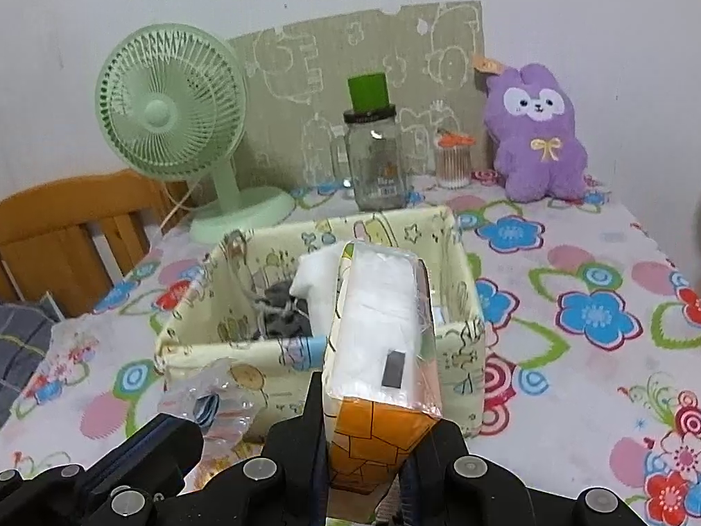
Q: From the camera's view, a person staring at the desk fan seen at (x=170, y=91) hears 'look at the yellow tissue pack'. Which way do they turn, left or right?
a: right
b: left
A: a
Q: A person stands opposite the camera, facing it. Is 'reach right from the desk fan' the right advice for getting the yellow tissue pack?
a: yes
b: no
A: b
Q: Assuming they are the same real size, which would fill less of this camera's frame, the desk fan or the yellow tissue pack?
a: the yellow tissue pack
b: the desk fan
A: b
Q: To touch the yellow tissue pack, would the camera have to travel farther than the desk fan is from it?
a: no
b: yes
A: a
